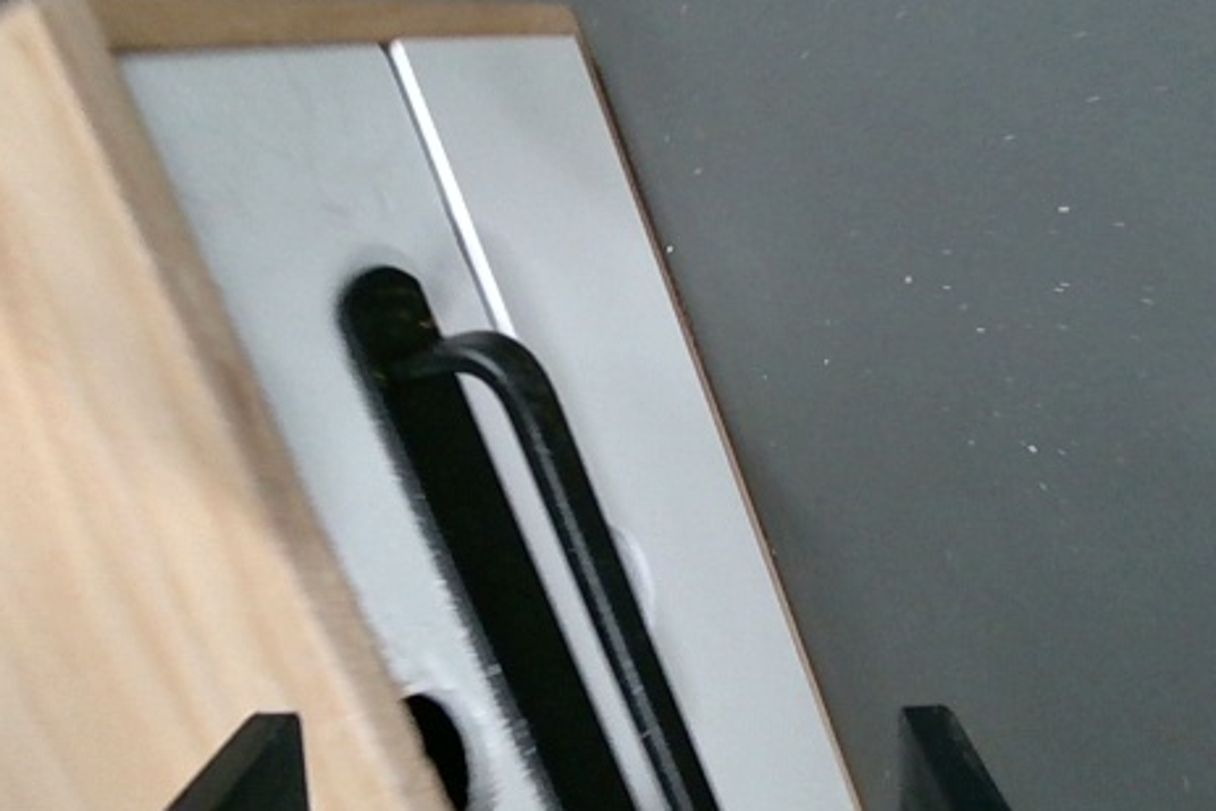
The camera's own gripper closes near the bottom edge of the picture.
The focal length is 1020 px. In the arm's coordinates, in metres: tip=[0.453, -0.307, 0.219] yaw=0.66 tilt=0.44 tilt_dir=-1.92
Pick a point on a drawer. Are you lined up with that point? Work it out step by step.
Drawer: pixel (321, 316)
Going straight down, the gripper lands at: (870, 381)
Error right in the image: about -0.080 m
Error up in the image: about 0.061 m
Image right, in the arm's axes = (cos(yaw), sin(yaw)) = (cos(0.66), sin(0.66)) = (0.790, 0.613)
Image up, in the arm's axes = (-sin(yaw), cos(yaw)) = (-0.613, 0.790)
Move = error right * image right + error up * image up = -0.080 * (0.790, 0.613) + 0.061 * (-0.613, 0.790) = (-0.101, -0.001) m
Goal = tip + move = (0.453, -0.307) + (-0.101, -0.001) = (0.352, -0.308) m
Distance to move = sqrt((-0.101)^2 + (-0.001)^2) = 0.101 m
Lined up (within 0.02 m)? 0.101 >= 0.02, so no
